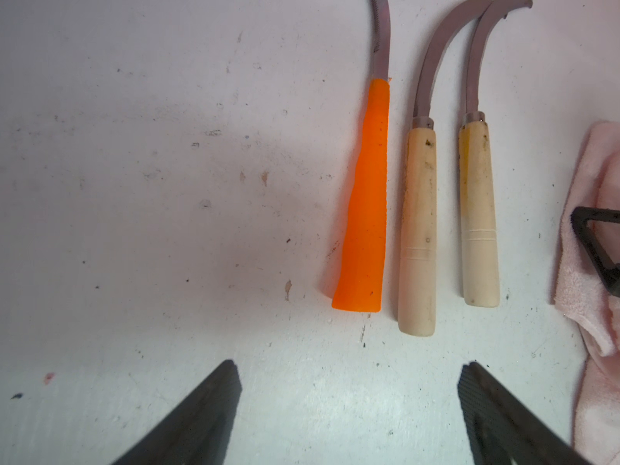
(1) Quick check: fingertips to the orange handle, along the approach axis, how far?
Solution: 0.086m.
(2) The orange handle is the target. How far do I shift sideways and vertically to align?
Solution: Right 0.012m, then up 0.025m.
